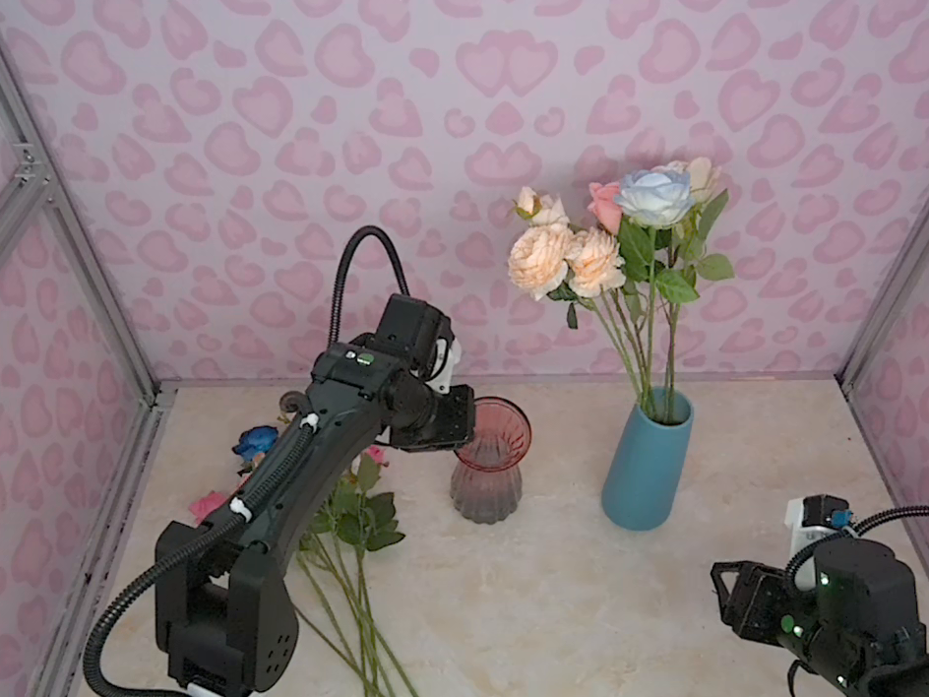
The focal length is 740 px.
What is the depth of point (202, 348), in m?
1.22
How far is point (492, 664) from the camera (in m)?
0.92
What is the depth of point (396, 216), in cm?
103.9
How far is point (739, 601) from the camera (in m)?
0.69
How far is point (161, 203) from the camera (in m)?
1.02
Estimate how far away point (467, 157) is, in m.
0.98
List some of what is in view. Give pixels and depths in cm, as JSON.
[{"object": "pale blue rose stem", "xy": [654, 200], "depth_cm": 73.2}, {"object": "teal ceramic vase", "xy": [640, 492], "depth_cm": 103.4}]
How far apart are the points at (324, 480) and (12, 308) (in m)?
0.60
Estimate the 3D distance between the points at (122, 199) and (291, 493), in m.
0.67
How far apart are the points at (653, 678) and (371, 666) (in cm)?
34.9
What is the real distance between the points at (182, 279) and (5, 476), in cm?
38.1
